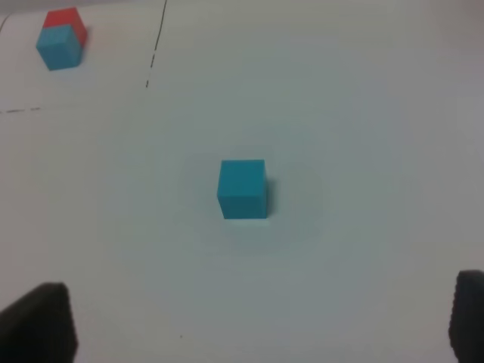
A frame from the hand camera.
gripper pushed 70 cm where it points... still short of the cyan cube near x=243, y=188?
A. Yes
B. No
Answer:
B. No
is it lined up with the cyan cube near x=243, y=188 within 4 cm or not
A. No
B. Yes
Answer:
A. No
